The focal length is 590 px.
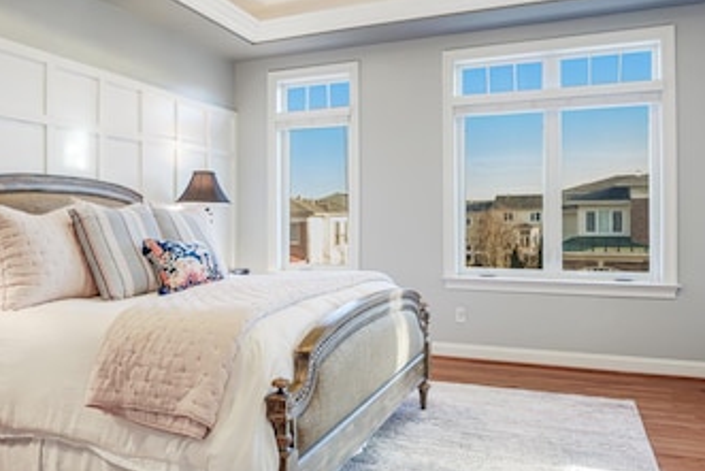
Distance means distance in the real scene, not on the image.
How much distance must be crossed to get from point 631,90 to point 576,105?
15.8 inches

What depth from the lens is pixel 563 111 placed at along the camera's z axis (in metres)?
5.01

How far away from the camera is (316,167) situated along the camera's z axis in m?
5.73

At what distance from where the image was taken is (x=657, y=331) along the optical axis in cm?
476

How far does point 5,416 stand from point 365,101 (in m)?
4.00

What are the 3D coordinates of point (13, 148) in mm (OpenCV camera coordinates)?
(-2072, -532, 3403)

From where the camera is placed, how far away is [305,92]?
5.77 m

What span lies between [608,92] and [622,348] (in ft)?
6.63

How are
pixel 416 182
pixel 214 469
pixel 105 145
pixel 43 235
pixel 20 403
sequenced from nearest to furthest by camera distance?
pixel 214 469 → pixel 20 403 → pixel 43 235 → pixel 105 145 → pixel 416 182

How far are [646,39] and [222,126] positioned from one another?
12.0ft

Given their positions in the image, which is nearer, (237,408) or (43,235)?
(237,408)

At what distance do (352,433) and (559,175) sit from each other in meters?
3.33

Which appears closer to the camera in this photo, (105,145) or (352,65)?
(105,145)

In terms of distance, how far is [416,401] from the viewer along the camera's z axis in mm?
3854

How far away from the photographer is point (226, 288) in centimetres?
283

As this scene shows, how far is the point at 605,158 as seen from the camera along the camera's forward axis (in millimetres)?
4956

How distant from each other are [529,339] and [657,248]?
3.98ft

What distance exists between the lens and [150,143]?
4.57 metres

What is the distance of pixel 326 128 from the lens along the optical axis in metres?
5.67

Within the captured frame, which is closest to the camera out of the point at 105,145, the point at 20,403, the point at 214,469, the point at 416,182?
the point at 214,469

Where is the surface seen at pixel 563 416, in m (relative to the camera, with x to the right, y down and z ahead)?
(1.25, 1.09, 3.67)

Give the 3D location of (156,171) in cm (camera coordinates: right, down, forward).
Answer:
(-161, -52, 465)
